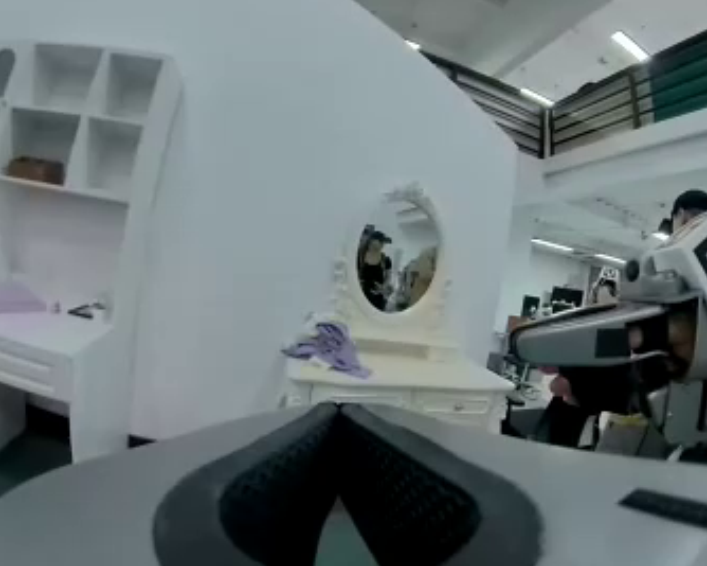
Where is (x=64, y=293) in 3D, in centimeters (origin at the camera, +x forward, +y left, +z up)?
(121.5, 137.4, -8.4)

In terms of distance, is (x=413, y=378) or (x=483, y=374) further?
(x=483, y=374)

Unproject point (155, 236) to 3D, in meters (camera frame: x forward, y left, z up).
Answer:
(1.321, 0.914, 0.201)

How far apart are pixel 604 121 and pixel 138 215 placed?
4.59 meters

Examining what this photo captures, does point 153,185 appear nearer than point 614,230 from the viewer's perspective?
Yes

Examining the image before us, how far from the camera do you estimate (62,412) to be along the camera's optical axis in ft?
4.24

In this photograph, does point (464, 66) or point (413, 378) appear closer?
point (413, 378)

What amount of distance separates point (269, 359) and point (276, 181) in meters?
0.85

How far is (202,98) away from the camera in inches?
51.31

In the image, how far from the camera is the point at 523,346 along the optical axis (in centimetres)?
20.2

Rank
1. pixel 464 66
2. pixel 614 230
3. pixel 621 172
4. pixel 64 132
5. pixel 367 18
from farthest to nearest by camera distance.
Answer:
1. pixel 614 230
2. pixel 464 66
3. pixel 621 172
4. pixel 367 18
5. pixel 64 132

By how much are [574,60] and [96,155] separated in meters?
6.53

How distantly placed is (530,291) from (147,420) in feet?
20.45

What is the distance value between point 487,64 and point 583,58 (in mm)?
1665

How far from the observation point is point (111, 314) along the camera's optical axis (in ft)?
3.71

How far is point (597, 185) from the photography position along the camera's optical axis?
10.180 feet

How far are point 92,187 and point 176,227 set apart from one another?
44.0 cm

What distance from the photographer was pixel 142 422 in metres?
1.39

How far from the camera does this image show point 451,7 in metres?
4.30

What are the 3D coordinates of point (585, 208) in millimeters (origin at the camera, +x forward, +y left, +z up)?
(4152, -3486, 1036)

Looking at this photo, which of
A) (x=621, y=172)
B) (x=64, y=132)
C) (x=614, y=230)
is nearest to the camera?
(x=64, y=132)

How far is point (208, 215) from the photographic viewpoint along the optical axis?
1.37 metres

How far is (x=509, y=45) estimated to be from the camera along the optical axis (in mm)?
4245
